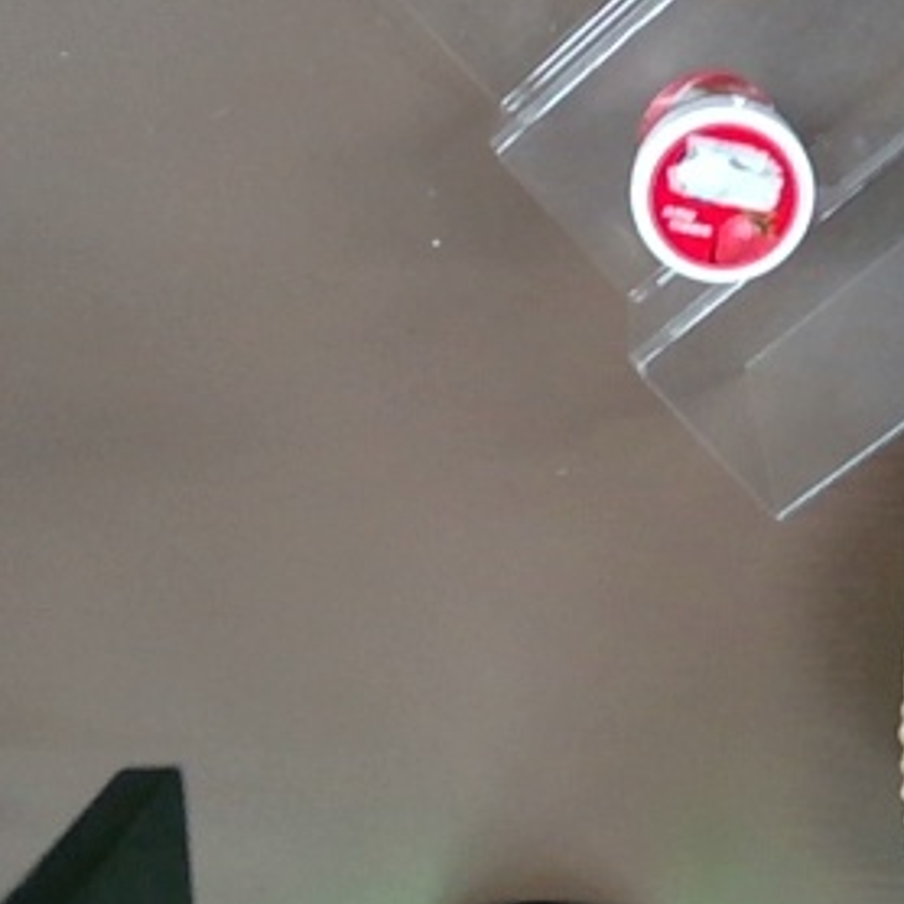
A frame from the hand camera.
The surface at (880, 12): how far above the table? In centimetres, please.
around 7.5cm
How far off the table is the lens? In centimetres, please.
around 53.8cm
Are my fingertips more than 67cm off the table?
no
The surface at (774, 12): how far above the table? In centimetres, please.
around 7.9cm
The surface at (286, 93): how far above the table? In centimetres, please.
around 0.0cm
